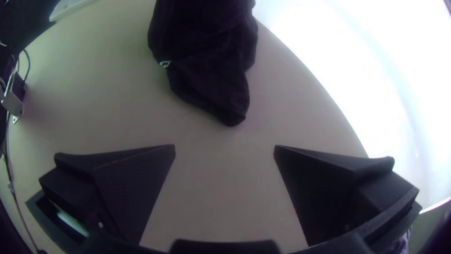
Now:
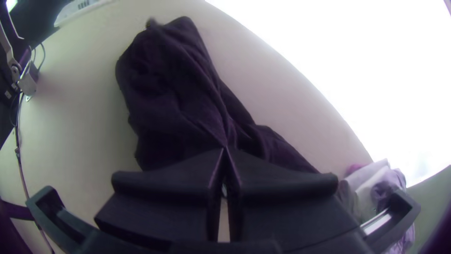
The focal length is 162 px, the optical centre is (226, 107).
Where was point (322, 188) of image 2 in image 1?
on the gripper
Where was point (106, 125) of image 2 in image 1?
hidden
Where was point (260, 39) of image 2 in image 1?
[300, 63]
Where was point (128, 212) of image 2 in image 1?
on the gripper
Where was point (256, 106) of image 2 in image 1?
hidden
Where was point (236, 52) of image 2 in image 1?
[278, 85]
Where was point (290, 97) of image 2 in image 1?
[331, 147]
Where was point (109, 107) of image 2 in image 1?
hidden
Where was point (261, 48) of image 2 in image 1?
[304, 78]
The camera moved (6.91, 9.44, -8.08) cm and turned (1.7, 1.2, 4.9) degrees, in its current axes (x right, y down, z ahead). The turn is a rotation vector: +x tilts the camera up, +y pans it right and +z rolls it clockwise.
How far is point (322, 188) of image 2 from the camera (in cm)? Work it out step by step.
Match in image 1: it moves with the camera, so can't triangulate
Estimated depth ≈ 3.7 cm
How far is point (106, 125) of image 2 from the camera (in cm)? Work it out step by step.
Match in image 1: hidden, so can't triangulate
Estimated depth ≈ 22.3 cm
